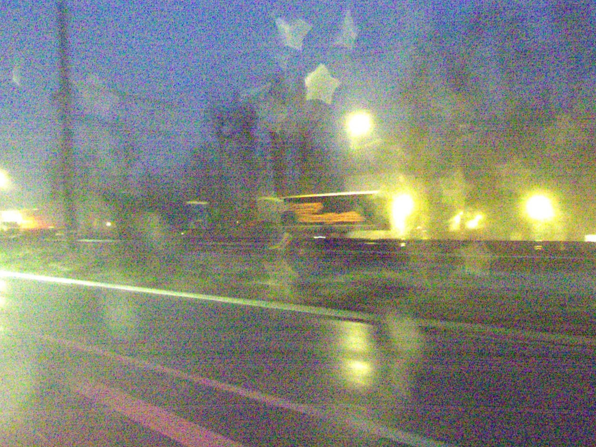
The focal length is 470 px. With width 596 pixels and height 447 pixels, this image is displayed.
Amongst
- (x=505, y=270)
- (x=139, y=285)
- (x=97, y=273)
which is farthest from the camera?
(x=97, y=273)

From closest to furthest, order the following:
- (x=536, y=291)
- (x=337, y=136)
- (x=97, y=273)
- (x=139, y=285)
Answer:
(x=536, y=291), (x=139, y=285), (x=97, y=273), (x=337, y=136)

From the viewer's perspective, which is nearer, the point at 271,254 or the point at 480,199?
the point at 271,254

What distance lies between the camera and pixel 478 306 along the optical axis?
778 centimetres

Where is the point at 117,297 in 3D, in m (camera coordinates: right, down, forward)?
(-4.17, 1.66, 11.05)

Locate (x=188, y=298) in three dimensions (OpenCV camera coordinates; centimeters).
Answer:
(-245, 163, 1069)

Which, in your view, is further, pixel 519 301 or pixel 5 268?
pixel 5 268

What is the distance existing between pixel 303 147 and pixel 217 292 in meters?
41.8

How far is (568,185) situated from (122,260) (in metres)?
42.8

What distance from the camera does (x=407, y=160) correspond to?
5221 cm

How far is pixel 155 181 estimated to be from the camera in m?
74.7

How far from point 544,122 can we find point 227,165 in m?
35.5

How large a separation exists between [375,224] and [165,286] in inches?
1007

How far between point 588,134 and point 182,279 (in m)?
34.5

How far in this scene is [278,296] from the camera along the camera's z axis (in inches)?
384

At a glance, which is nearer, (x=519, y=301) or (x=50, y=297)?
(x=519, y=301)

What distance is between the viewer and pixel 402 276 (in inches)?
422

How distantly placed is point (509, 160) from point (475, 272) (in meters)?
36.9

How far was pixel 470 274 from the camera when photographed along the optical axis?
10713 mm

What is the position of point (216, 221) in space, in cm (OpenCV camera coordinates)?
(-1007, -17, 5851)

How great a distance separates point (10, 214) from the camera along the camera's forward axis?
79473 millimetres

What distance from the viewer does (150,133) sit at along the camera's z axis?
26.7 m

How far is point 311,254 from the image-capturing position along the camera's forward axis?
14123mm
